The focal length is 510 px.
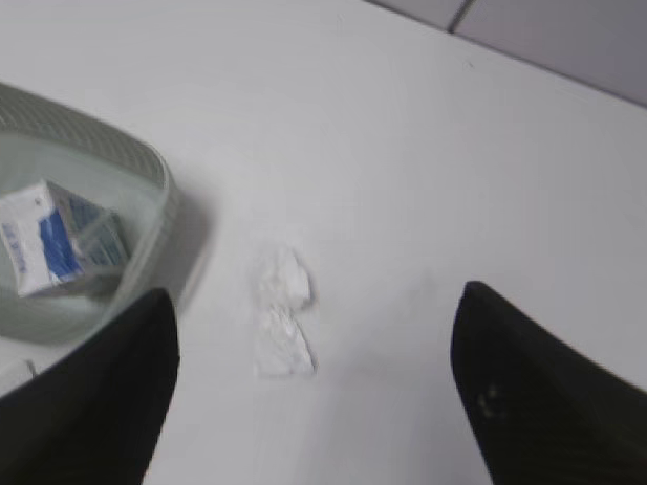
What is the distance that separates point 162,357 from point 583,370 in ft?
0.26

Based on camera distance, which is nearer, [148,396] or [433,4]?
[148,396]

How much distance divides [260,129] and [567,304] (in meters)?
0.28

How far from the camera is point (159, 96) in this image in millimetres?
420

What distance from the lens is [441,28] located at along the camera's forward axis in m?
0.42

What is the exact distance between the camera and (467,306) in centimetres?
11.0

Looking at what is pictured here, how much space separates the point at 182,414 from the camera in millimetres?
390

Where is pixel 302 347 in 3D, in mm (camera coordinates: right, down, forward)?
(-16, 79, 394)

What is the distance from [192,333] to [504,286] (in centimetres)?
24.5

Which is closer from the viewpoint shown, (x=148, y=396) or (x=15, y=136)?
(x=148, y=396)

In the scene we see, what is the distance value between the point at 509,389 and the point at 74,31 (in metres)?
0.46

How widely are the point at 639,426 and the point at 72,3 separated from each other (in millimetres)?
496

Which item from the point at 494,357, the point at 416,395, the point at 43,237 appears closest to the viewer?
the point at 494,357

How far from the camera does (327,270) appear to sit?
40.4cm

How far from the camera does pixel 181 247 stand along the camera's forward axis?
405mm

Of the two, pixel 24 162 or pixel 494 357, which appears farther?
pixel 24 162

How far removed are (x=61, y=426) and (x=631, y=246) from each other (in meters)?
0.44

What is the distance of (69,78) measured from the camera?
0.42 meters

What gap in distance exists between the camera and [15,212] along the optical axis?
0.33m

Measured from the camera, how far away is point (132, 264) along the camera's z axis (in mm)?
349

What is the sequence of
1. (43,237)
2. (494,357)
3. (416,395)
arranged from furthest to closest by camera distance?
(416,395) → (43,237) → (494,357)

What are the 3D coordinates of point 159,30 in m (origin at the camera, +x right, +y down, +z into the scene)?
(-0.137, -0.178, 0.427)

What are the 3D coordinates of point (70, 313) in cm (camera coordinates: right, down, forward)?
(-19.1, 5.4, 39.5)
